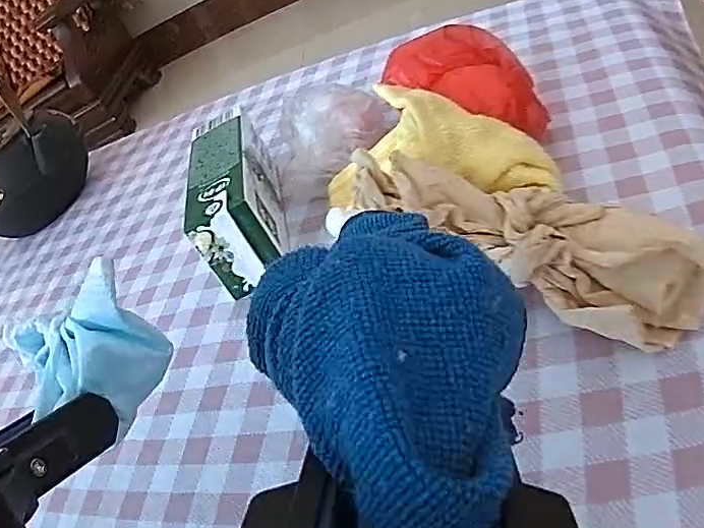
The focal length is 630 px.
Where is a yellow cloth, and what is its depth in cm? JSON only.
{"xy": [495, 157], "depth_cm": 26.5}
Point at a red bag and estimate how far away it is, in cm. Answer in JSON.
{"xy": [467, 64], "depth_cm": 32.7}
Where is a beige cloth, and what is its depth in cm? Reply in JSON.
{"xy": [626, 276], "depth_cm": 21.1}
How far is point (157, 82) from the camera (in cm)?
242.3
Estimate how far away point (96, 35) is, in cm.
207.0
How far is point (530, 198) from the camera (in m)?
0.23
